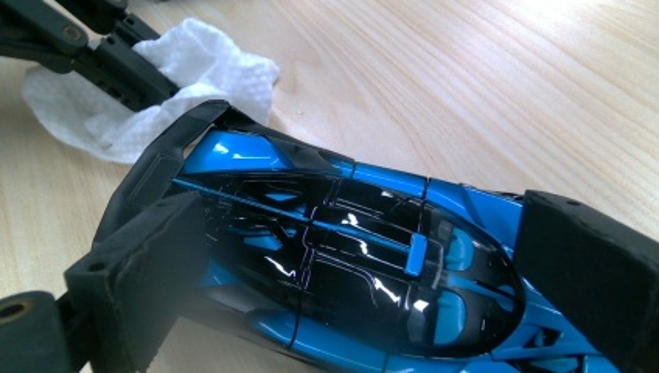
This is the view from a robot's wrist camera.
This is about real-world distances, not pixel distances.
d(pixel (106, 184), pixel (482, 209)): 5.8 inches.
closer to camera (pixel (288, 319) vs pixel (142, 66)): Pixel (288, 319).
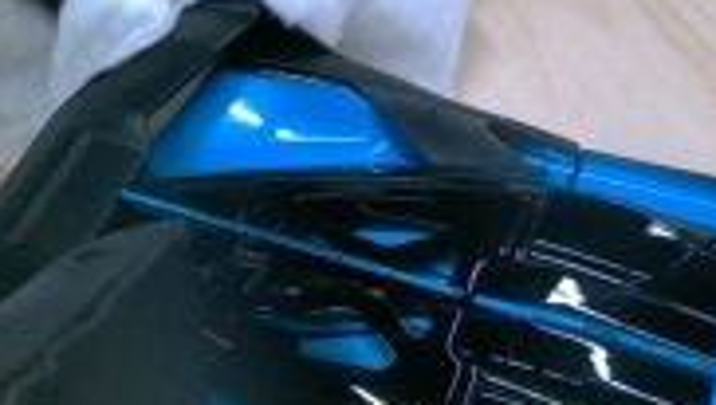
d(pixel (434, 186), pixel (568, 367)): 1.2 inches.
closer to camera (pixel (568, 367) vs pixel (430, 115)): Pixel (568, 367).
